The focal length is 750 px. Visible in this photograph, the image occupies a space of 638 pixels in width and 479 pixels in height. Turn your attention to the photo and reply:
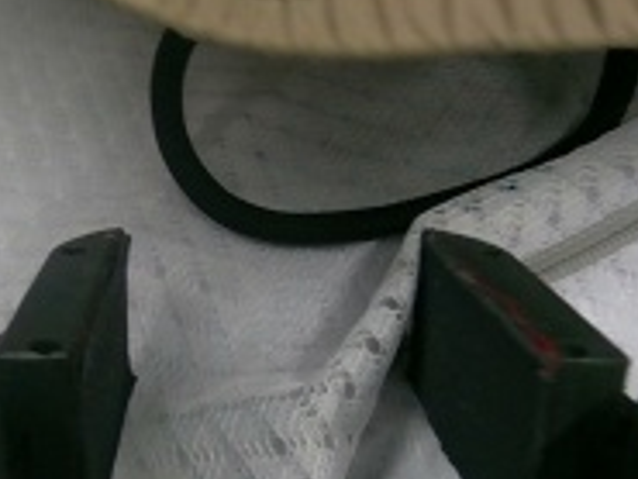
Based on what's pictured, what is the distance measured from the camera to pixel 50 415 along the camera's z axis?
6.7 cm

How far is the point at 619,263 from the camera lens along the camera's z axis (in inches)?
4.47

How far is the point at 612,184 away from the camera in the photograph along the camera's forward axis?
0.362 feet

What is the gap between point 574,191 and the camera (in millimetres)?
109

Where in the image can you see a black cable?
(305, 225)

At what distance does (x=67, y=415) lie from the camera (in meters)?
0.067

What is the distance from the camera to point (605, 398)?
0.072m

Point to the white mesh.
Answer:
[246, 470]
